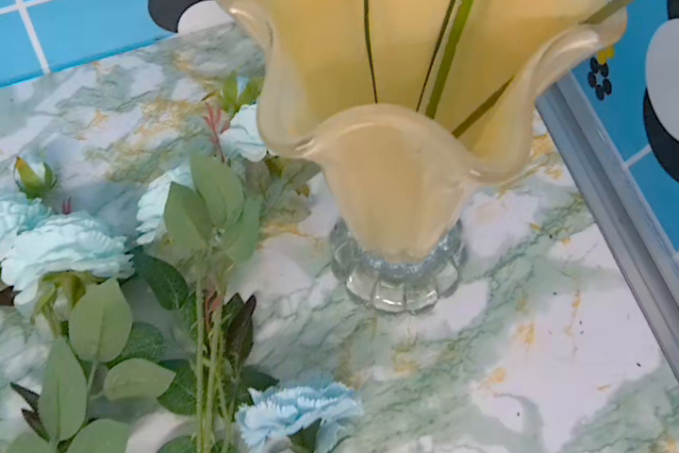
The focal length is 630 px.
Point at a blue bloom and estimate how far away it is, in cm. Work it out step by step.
Position in the image: (303, 404)
Edges: (242, 440), (358, 401)
Span in pixels = √((358 − 242)² + (440 − 401)²) = 122 px
True span ≈ 6.6 cm
Distance = focal length × true span ÷ span in pixels = 630 × 6.6 ÷ 122 = 34.1 cm
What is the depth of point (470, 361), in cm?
39.2
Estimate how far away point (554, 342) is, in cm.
39.2
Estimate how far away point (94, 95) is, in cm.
52.4
